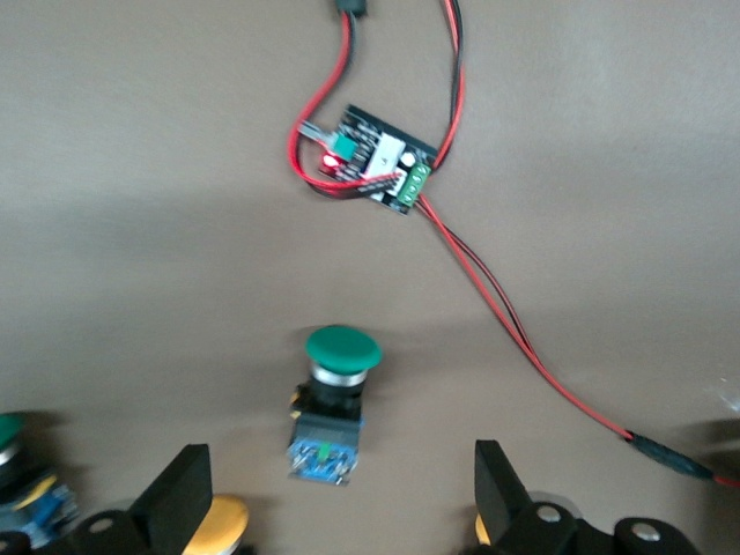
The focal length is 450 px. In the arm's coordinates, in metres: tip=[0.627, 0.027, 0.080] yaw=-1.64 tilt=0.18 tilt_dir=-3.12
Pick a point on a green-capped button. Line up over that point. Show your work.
Green-capped button: at (340, 349)
Going straight down, the gripper lands at: (350, 376)
Offset right in the image ≈ -0.005 m
Offset up in the image ≈ 0.012 m
Image right, in the arm's axes = (cos(yaw), sin(yaw)) = (cos(-1.64), sin(-1.64)) = (-0.069, -0.998)
Image up, in the arm's axes = (-sin(yaw), cos(yaw)) = (0.998, -0.069)
Move = offset right × image right + offset up × image up = -0.005 × (-0.069, -0.998) + 0.012 × (0.998, -0.069) = (0.012, 0.004) m
Goal = tip + move = (0.627, 0.027) + (0.012, 0.004) = (0.639, 0.031) m
Length of the move = √(0.012² + 0.004²) = 0.013 m
Lined up already (within 0.02 m)? 0.013 < 0.02, so yes
